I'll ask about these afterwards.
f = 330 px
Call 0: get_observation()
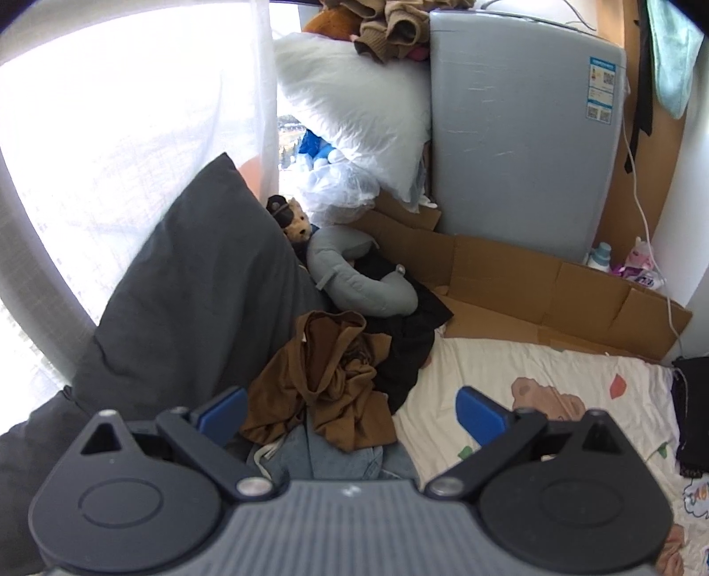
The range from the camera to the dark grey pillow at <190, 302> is 49.8 centimetres.
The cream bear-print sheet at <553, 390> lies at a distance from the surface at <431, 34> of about 87.7 centimetres.
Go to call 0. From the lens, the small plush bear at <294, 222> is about 73.2 centimetres away.
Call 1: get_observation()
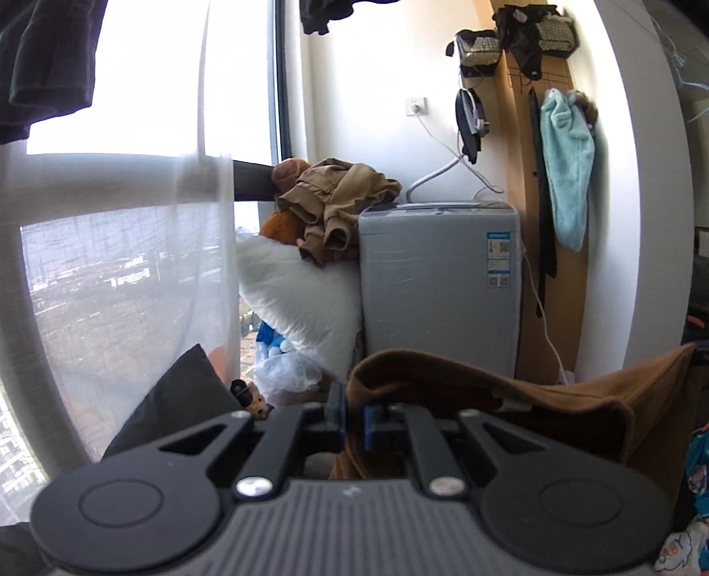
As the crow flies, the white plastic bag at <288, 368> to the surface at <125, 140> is 74.1 centimetres.
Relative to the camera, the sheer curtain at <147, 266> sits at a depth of 59.8 centimetres.
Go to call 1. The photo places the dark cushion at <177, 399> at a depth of 61.6 centimetres.
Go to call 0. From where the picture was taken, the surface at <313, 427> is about 57.1 centimetres away.
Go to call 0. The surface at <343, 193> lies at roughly 74.2 centimetres from the camera.
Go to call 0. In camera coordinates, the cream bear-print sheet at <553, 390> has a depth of 68.1 centimetres.
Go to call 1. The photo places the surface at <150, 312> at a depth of 61.2 centimetres.
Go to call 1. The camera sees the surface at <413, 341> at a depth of 93.2 centimetres.
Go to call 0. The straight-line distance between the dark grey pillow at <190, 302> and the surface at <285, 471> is 32.9 centimetres.
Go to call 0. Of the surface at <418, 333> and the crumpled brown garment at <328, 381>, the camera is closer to the crumpled brown garment at <328, 381>.
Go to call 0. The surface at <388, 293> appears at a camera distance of 72.6 centimetres.
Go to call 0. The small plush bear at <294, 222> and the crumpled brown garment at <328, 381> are 38.1 centimetres apart.
